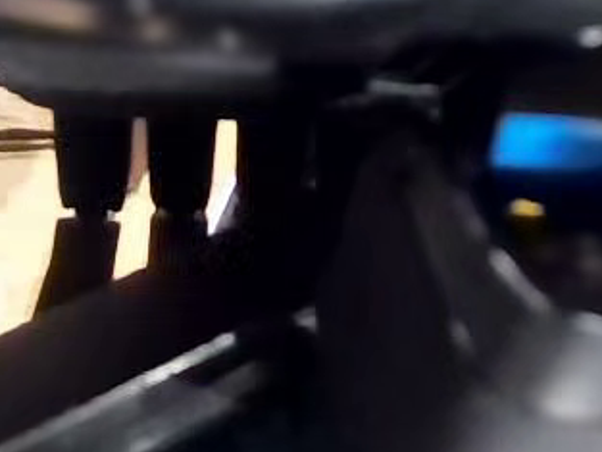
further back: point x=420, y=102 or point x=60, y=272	Point x=60, y=272.
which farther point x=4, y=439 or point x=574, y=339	Point x=4, y=439.
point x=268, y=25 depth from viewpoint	5.1 cm.
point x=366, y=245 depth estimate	6.0 cm.
